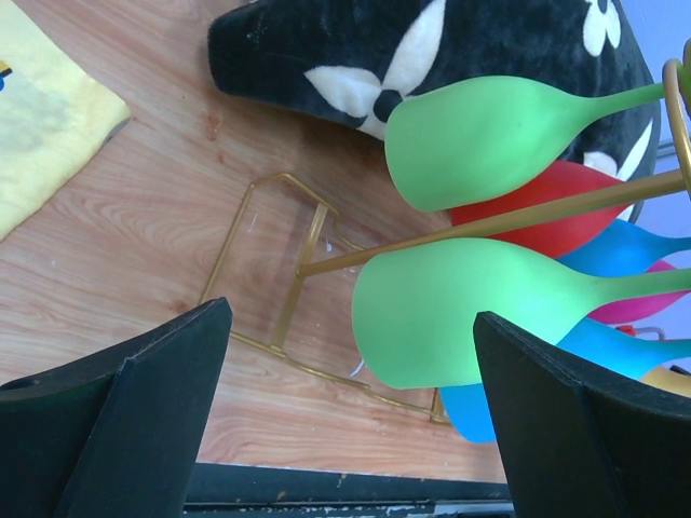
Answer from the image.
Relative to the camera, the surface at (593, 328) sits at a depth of 9 in.
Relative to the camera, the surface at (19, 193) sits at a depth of 11 in.
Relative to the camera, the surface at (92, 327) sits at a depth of 12 in.
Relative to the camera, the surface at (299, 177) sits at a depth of 18 in.
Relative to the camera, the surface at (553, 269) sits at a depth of 8 in.
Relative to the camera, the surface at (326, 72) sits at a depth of 13 in.
